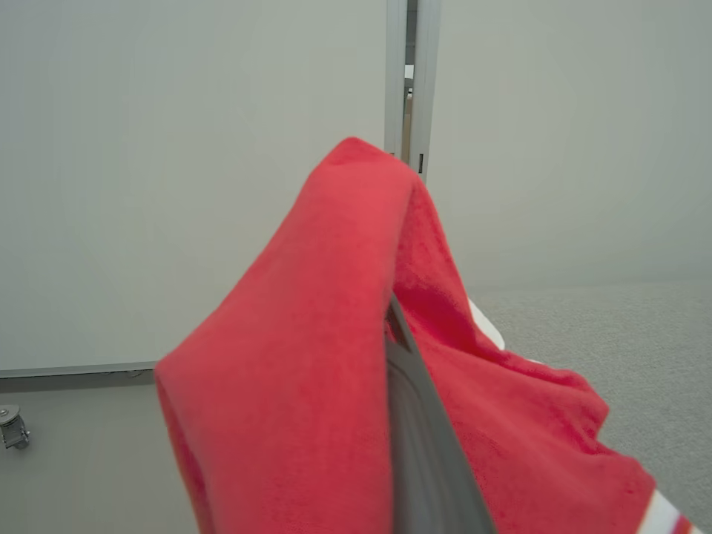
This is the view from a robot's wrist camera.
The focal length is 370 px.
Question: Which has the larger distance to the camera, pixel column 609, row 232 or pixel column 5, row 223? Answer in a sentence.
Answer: My answer is pixel column 609, row 232.

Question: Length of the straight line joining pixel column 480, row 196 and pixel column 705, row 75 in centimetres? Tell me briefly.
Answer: Estimated: 47.5 cm.

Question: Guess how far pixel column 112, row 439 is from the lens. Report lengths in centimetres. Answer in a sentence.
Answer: Pixel column 112, row 439 sits about 68.9 cm away.

